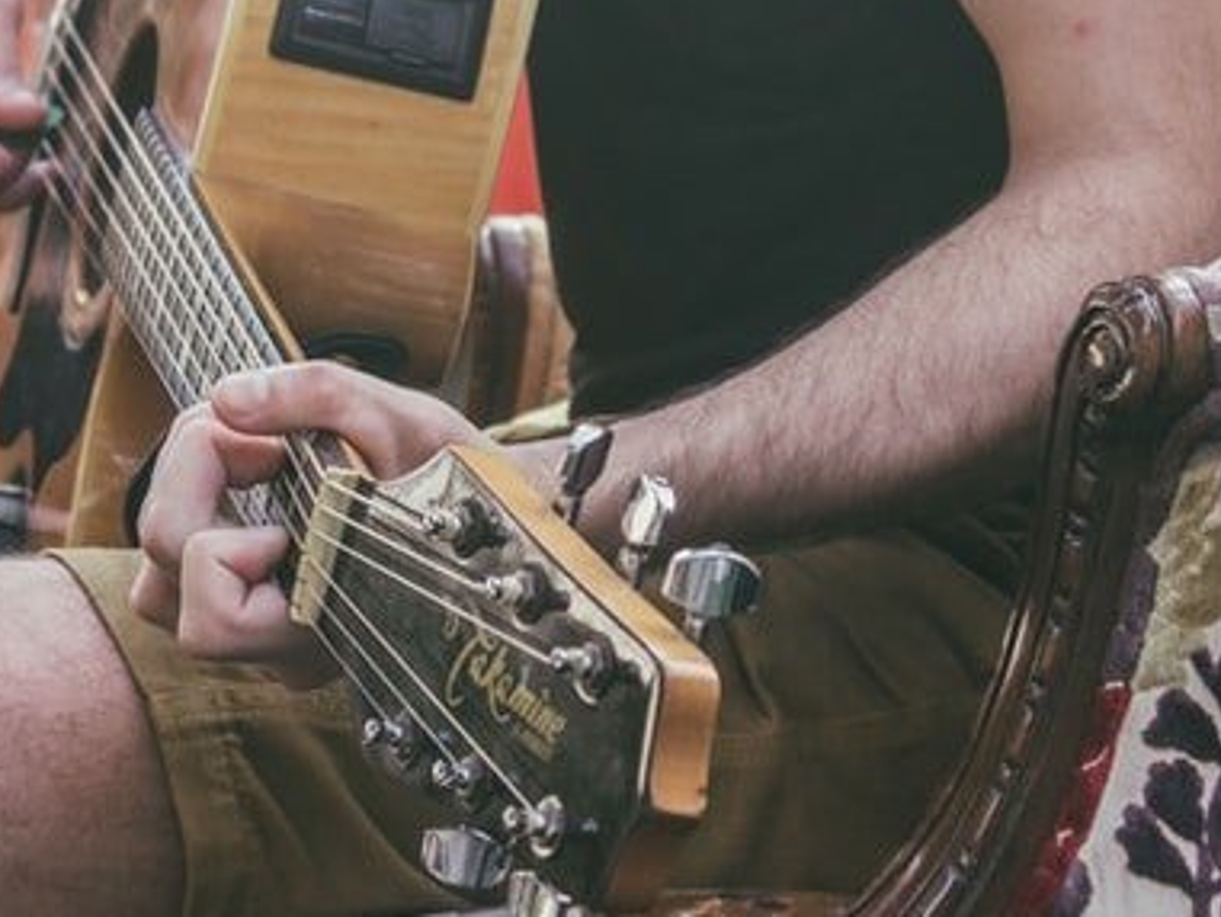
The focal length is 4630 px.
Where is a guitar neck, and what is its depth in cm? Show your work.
Location: (197, 306)
Opposite edges: (113, 136), (306, 521)
Size in pixels = √((306 − 113)² + (521 − 136)²) = 431 px
Real size ≈ 15.0 cm
Depth = focal length × real size / size in pixels = 4630 × 15.0 / 431 = 161.1 cm
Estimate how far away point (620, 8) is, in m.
1.651
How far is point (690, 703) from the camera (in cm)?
115.7
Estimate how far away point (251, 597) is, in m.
1.359
